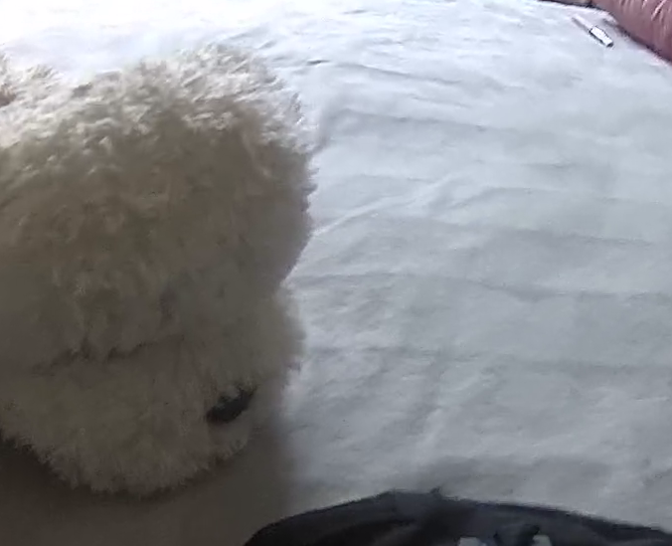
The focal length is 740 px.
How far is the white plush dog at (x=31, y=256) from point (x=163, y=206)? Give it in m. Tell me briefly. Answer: Looks like 0.037 m.
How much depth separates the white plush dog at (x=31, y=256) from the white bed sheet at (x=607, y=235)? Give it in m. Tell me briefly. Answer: 0.225 m farther.
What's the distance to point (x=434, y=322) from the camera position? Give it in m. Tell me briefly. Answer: Roughly 0.311 m.
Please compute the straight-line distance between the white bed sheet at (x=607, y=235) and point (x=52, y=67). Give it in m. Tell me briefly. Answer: About 0.478 m, straight-line.
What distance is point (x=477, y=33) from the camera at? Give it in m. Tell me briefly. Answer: Approximately 0.841 m.
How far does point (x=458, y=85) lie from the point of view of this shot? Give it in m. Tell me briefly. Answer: About 0.635 m.
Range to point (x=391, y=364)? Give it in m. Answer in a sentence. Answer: I'd say 0.284 m.
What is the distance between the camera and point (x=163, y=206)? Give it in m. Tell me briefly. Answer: About 0.189 m.
